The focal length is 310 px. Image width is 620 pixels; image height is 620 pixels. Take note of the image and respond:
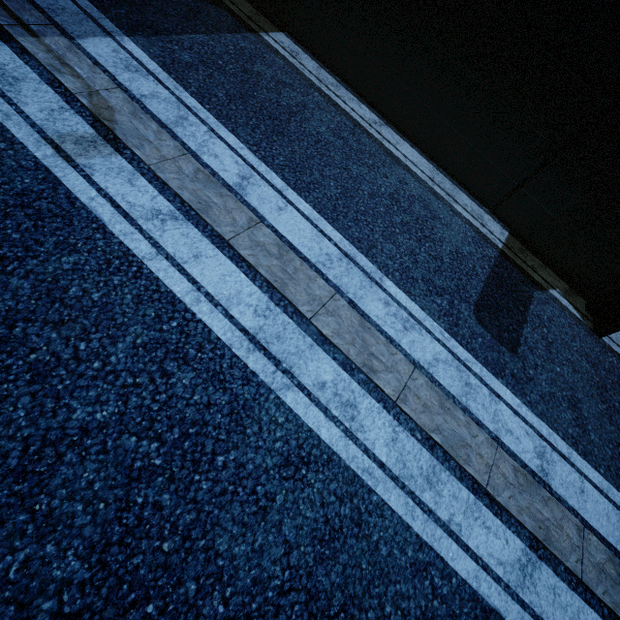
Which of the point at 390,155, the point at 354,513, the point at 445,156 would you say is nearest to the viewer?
the point at 354,513

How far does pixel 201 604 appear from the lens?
1.98 meters

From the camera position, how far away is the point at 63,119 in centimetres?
336

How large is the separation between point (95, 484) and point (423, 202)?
5.71 metres

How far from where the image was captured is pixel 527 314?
504 cm

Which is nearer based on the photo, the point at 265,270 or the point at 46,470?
the point at 46,470

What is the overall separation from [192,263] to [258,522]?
2354 millimetres

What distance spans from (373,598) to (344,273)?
10.0ft

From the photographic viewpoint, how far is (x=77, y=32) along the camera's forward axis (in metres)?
4.14

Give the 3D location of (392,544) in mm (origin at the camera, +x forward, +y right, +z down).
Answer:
(2588, 691, 1961)

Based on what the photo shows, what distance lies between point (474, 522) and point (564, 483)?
1568 millimetres

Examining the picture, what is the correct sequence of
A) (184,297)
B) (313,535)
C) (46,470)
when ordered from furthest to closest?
(184,297)
(313,535)
(46,470)

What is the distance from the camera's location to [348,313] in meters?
3.57

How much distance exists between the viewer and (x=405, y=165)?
19.3ft

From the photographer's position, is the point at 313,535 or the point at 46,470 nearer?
the point at 46,470

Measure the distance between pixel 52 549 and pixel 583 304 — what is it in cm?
808

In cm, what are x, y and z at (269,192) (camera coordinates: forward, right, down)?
(407, -53, -154)

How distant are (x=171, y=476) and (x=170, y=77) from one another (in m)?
5.09

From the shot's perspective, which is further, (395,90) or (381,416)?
(395,90)

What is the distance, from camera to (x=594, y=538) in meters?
3.39

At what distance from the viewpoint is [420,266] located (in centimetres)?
455

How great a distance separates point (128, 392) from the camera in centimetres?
238

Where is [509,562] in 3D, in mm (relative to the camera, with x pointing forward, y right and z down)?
(2906, 1866, 2366)
